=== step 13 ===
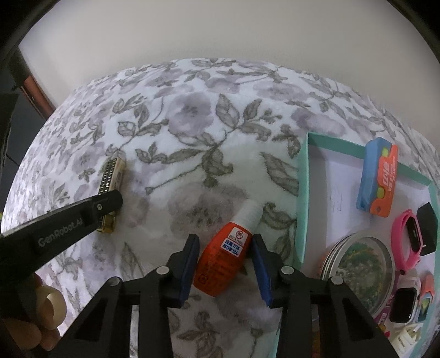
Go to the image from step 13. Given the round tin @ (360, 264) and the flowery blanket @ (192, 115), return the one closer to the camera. the round tin
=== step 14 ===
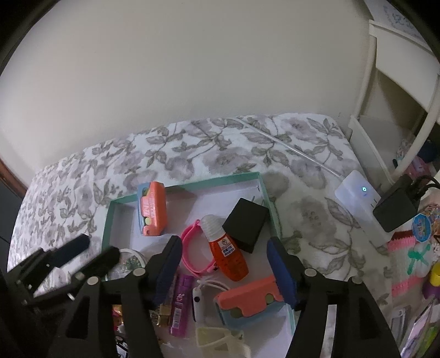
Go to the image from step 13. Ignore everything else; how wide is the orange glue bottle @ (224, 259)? 2.5 cm
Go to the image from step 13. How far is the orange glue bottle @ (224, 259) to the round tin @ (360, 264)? 9.6 cm
